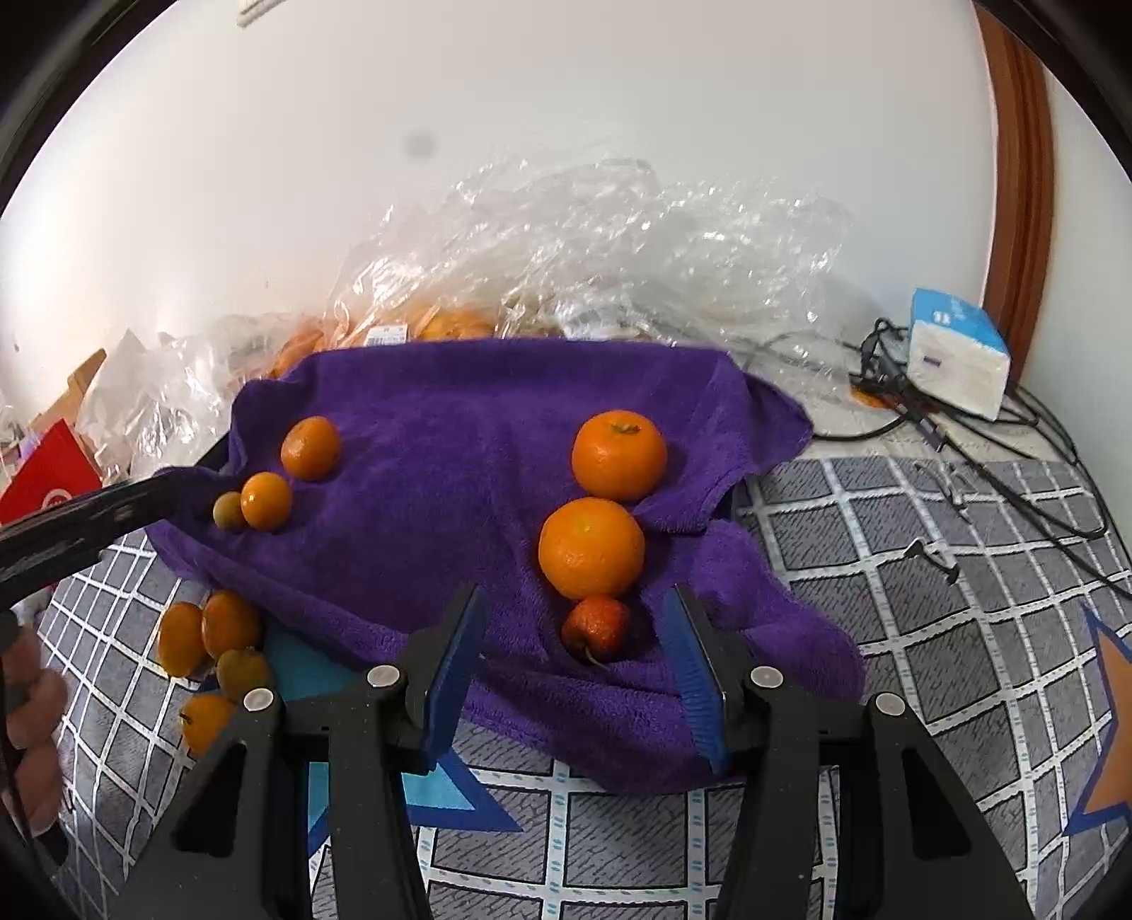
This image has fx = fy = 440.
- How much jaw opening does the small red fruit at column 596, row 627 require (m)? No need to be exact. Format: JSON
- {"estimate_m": 0.02}
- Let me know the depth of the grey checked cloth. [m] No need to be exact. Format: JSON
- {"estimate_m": 0.12}
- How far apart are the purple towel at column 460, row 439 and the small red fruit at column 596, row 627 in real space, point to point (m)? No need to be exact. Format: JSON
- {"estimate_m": 0.15}
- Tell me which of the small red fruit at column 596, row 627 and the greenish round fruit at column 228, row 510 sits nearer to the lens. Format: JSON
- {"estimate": "small red fruit"}
